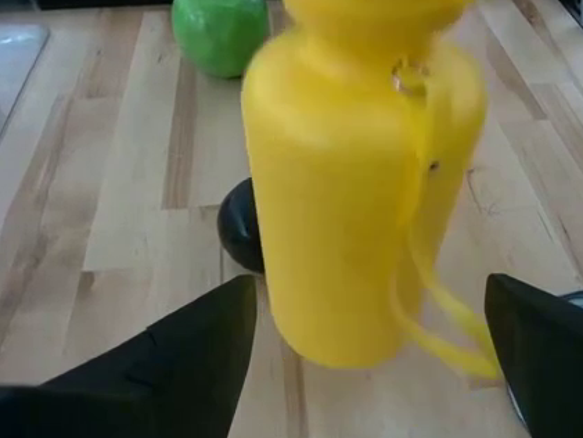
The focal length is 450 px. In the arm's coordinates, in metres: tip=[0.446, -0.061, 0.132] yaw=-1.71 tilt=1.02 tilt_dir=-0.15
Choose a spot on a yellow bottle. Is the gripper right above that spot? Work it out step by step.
Yellow bottle: at (364, 97)
Spot straight below the gripper: (348, 432)
Offset right in the image: about -0.003 m
Offset up in the image: about 0.037 m
Image right, in the arm's axes = (cos(yaw), sin(yaw)) = (cos(-1.71), sin(-1.71)) = (-0.139, -0.990)
Image up, in the arm's axes = (-sin(yaw), cos(yaw)) = (0.990, -0.139)
Move = offset right * image right + offset up * image up = -0.003 * (-0.139, -0.990) + 0.037 * (0.990, -0.139) = (0.037, -0.002) m
Goal = tip + move = (0.446, -0.061) + (0.037, -0.002) = (0.483, -0.063) m
Length of the move = sqrt(0.037^2 + (-0.002)^2) = 0.037 m
Lined up (within 0.02 m)? 0.037 >= 0.02, so no
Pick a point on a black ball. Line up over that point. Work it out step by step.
Black ball: at (238, 222)
Spot straight below the gripper: (348, 432)
Offset right in the image: about -0.061 m
Offset up in the image: about 0.098 m
Image right, in the arm's axes = (cos(yaw), sin(yaw)) = (cos(-1.71), sin(-1.71)) = (-0.139, -0.990)
Image up, in the arm's axes = (-sin(yaw), cos(yaw)) = (0.990, -0.139)
Move = offset right * image right + offset up * image up = -0.061 * (-0.139, -0.990) + 0.098 * (0.990, -0.139) = (0.105, 0.047) m
Goal = tip + move = (0.446, -0.061) + (0.105, 0.047) = (0.551, -0.014) m
Length of the move = sqrt(0.105^2 + 0.047^2) = 0.115 m
Lined up before the move (within 0.02 m)? 0.115 >= 0.02, so no
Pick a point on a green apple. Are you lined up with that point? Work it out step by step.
Green apple: at (220, 11)
Spot straight below the gripper: (348, 432)
Offset right in the image: about -0.096 m
Offset up in the image: about 0.284 m
Image right, in the arm's axes = (cos(yaw), sin(yaw)) = (cos(-1.71), sin(-1.71)) = (-0.139, -0.990)
Image up, in the arm's axes = (-sin(yaw), cos(yaw)) = (0.990, -0.139)
Move = offset right * image right + offset up * image up = -0.096 * (-0.139, -0.990) + 0.284 * (0.990, -0.139) = (0.295, 0.056) m
Goal = tip + move = (0.446, -0.061) + (0.295, 0.056) = (0.741, -0.005) m
Length of the move = sqrt(0.295^2 + 0.056^2) = 0.300 m
Lined up (within 0.02 m)? 0.300 >= 0.02, so no
